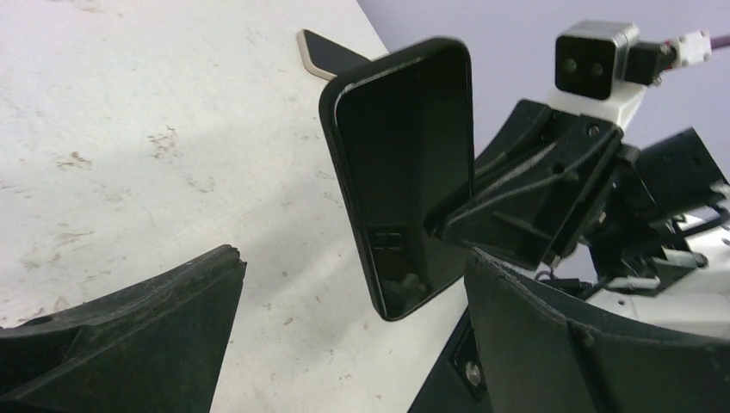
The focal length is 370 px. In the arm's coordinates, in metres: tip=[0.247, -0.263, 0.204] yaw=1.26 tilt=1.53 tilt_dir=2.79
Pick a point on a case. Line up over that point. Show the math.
Case: at (405, 172)
Spot straight below the gripper: (173, 348)
Gap right in the image ≈ 0.017 m
Gap up in the image ≈ 0.043 m
Image right, in the arm's axes = (cos(yaw), sin(yaw)) = (cos(1.26), sin(1.26)) = (0.306, 0.952)
Image up, in the arm's axes = (-sin(yaw), cos(yaw)) = (-0.952, 0.306)
Move = gap right * image right + gap up * image up = 0.017 * (0.306, 0.952) + 0.043 * (-0.952, 0.306) = (-0.036, 0.029) m
Goal = tip + move = (0.247, -0.263) + (-0.036, 0.029) = (0.211, -0.234) m
Distance to move = sqrt((-0.036)^2 + 0.029^2) = 0.046 m
Lined up before moving (within 0.02 m)? 0.046 >= 0.02, so no
